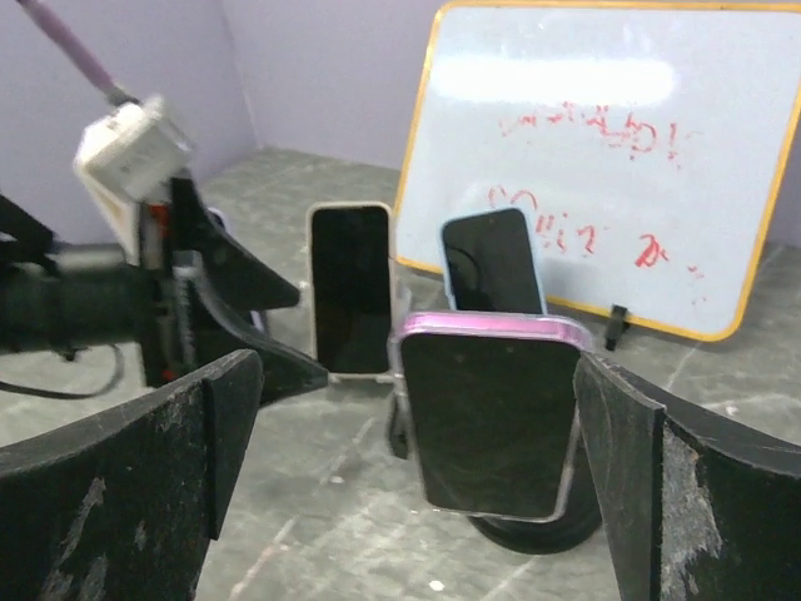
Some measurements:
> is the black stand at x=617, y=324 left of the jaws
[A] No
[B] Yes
[A] No
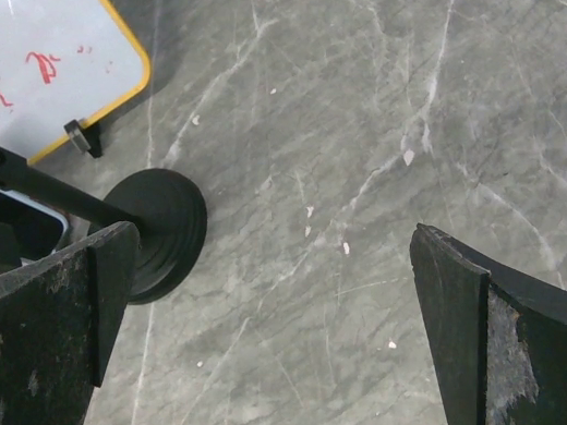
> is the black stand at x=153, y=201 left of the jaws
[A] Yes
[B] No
[A] Yes
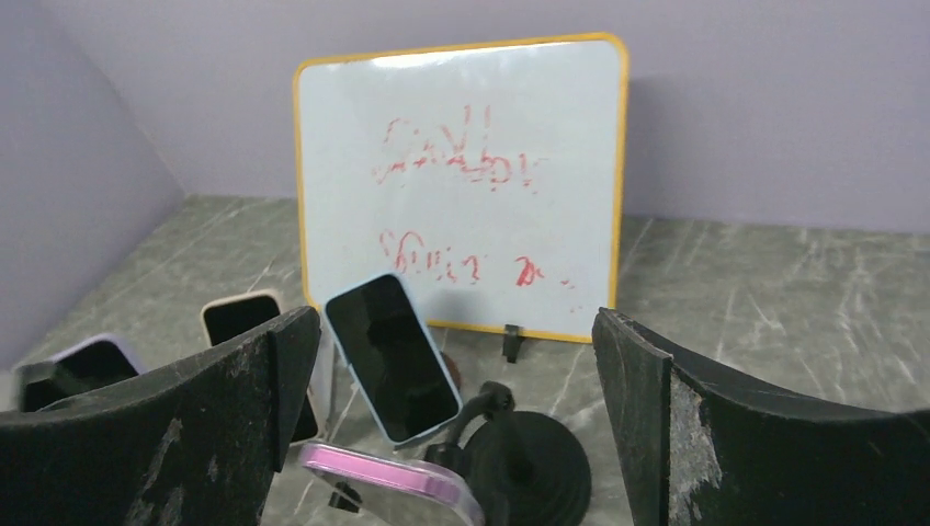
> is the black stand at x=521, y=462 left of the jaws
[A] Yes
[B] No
[B] No
